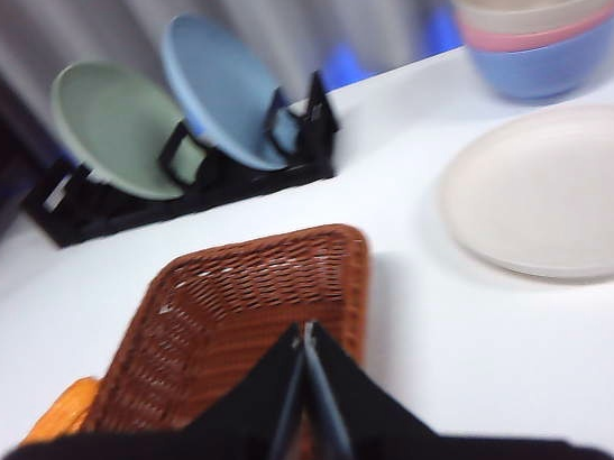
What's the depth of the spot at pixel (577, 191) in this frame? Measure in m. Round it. 0.42 m.
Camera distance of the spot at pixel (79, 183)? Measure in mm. 698 mm or so.
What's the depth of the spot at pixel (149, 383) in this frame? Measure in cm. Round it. That's 40 cm.
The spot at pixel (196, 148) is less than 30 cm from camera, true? no
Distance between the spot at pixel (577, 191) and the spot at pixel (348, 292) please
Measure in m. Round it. 0.21 m or so.
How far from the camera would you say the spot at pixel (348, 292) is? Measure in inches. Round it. Its depth is about 14 in.
